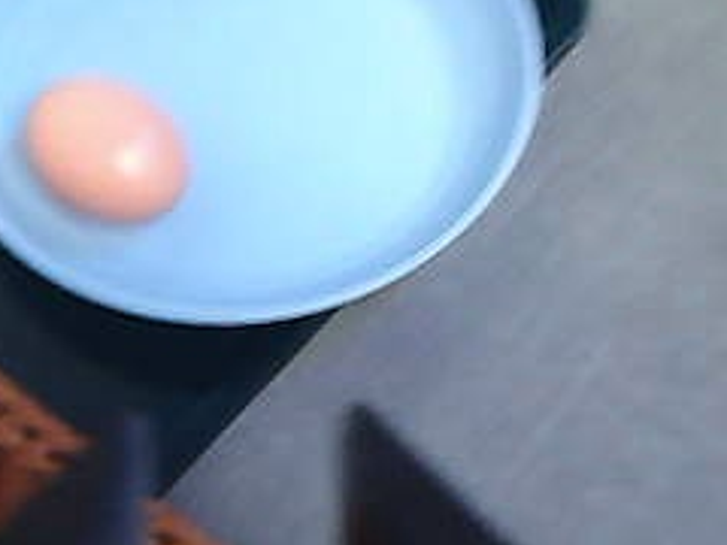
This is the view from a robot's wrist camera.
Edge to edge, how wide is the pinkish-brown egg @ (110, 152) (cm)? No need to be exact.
About 6 centimetres.
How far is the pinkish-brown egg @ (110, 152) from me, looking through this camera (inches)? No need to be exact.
About 17 inches.
